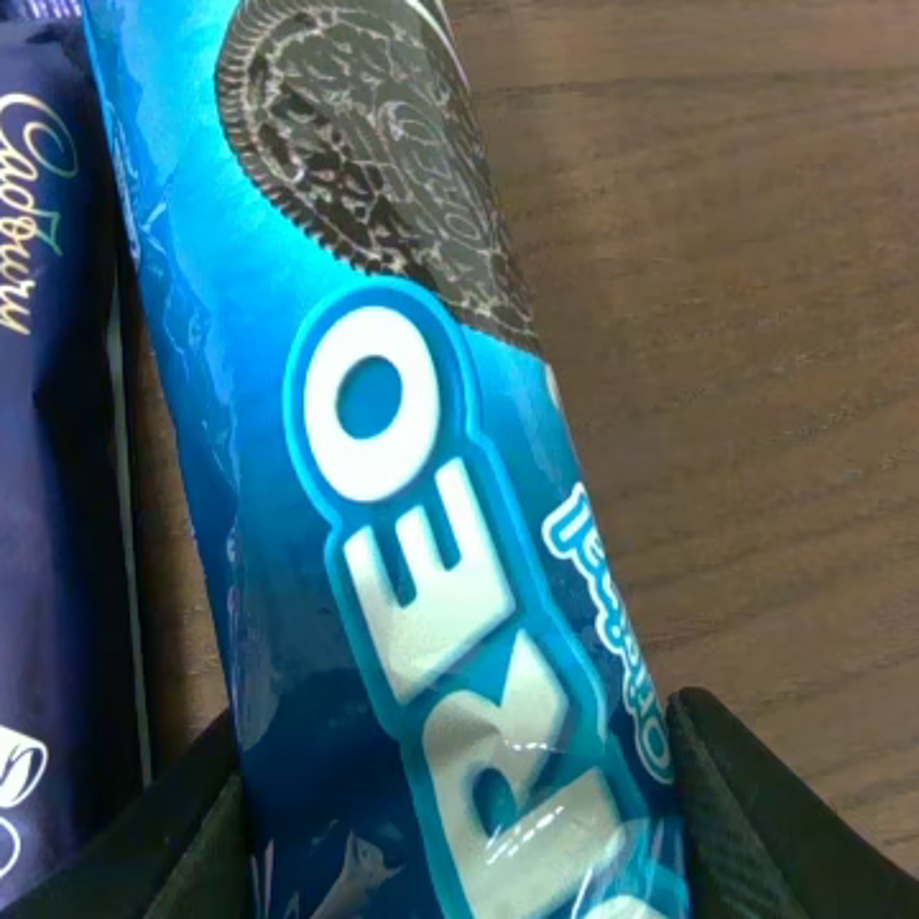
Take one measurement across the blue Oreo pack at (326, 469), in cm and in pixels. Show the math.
Real size ≈ 3.8 cm
Opposite edges: (190, 496), (564, 424)
Apparent size = sqrt((564 - 190)^2 + (496 - 424)^2) = 381 px
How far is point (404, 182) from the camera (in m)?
0.082
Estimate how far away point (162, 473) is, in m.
0.113
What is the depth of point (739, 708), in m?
0.112
